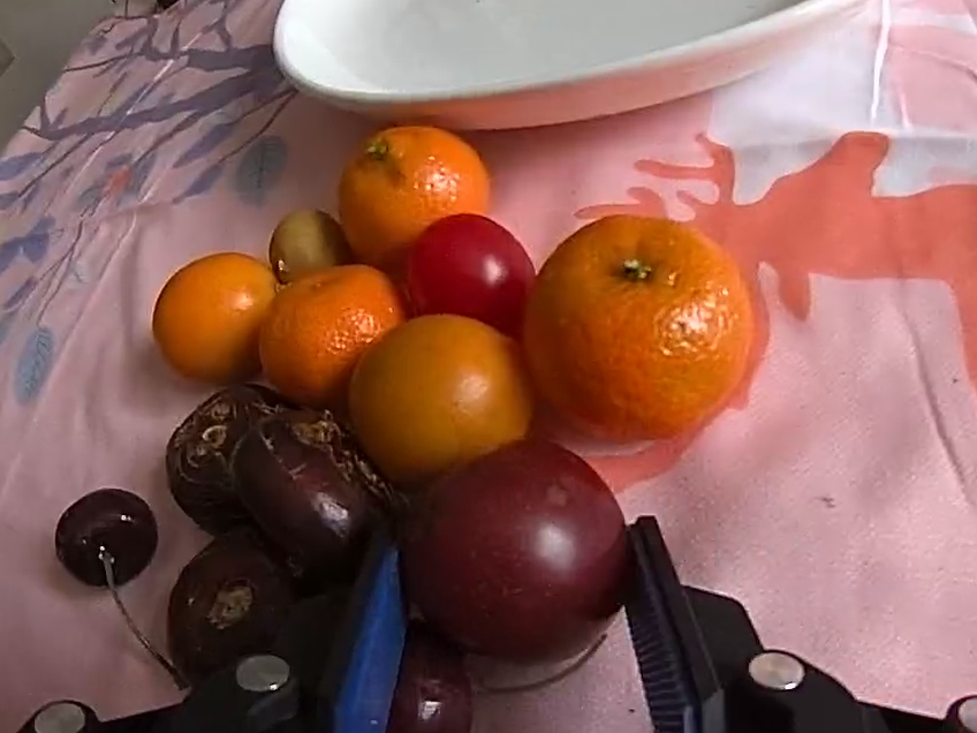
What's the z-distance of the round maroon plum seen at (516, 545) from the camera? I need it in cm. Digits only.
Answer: 10.6
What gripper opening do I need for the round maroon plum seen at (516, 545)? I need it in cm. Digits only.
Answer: 3.6
